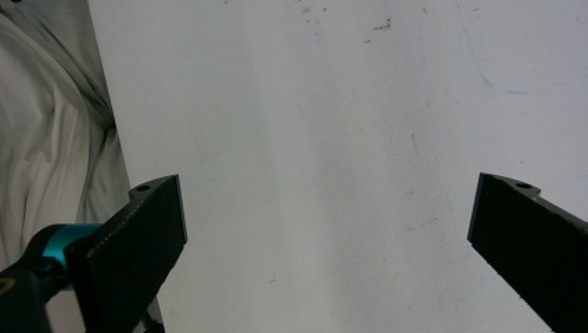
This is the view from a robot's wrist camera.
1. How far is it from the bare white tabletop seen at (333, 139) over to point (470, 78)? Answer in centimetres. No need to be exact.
That's roughly 12 centimetres.
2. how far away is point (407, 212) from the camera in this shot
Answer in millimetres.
Depth: 237 millimetres.
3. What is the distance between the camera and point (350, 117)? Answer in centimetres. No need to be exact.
I'd say 24 centimetres.
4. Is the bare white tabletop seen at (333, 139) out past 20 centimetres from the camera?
yes
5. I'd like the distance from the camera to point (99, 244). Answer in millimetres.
The depth is 60 millimetres.
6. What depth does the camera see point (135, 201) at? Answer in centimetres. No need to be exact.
It's 8 centimetres away.
